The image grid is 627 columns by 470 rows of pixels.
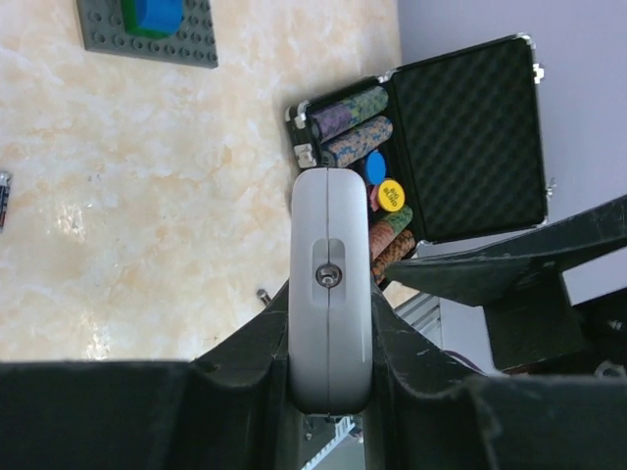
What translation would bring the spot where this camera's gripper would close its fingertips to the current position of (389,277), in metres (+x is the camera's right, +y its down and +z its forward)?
(0.033, 0.002, 0.066)

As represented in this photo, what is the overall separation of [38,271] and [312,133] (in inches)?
12.35

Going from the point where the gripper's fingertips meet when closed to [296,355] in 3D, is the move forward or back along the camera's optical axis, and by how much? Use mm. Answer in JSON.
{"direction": "back", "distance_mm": 60}

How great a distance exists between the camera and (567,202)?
2.252 feet

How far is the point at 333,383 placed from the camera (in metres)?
0.087

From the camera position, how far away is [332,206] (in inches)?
3.69

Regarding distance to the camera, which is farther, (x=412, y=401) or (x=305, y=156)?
(x=305, y=156)

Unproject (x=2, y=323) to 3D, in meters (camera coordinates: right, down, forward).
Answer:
(-0.220, 0.063, 0.306)

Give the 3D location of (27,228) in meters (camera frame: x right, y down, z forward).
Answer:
(-0.209, -0.005, 0.317)

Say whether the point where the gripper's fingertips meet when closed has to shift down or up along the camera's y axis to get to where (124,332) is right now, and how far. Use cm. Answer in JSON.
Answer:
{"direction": "down", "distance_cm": 6.5}

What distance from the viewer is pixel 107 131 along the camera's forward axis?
36.1 cm

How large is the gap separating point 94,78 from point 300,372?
13.97 inches

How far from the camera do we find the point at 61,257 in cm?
33.5

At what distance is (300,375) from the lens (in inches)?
3.46

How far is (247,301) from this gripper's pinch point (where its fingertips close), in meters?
0.347

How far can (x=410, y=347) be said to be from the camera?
0.091 m

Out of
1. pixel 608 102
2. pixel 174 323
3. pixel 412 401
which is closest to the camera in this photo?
pixel 412 401

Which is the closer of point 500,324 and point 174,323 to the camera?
point 500,324

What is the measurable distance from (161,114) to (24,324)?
20.8 cm

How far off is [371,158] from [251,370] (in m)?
0.581

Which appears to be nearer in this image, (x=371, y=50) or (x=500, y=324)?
(x=500, y=324)

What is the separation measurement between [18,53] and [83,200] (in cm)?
11.3

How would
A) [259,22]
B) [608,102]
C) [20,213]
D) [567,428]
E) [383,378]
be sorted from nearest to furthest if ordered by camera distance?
[567,428], [383,378], [20,213], [259,22], [608,102]

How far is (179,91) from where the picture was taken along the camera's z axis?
41.4 centimetres

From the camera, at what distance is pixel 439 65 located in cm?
61.9

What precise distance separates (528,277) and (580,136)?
0.578 metres

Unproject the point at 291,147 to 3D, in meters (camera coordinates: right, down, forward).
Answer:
(-0.027, -0.110, 0.534)
